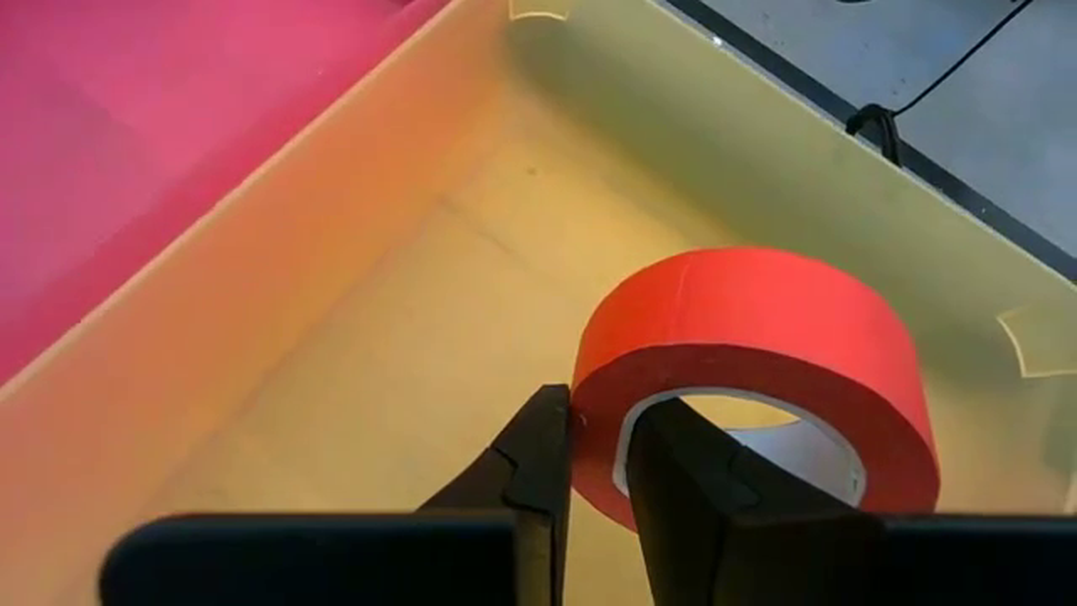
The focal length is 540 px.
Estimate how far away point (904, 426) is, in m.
0.076
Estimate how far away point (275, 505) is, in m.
0.153
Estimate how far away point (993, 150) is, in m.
1.383
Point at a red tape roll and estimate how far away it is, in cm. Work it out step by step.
Pixel: (734, 320)
Endpoints: (572, 395), (918, 373)
Size in the image = sqrt((918 - 572)**2 + (395 - 373)**2) = 347 px
True size ~ 5.3 cm
Depth = focal length * true size / size in the image = 540 * 5.3 / 347 = 8.2 cm
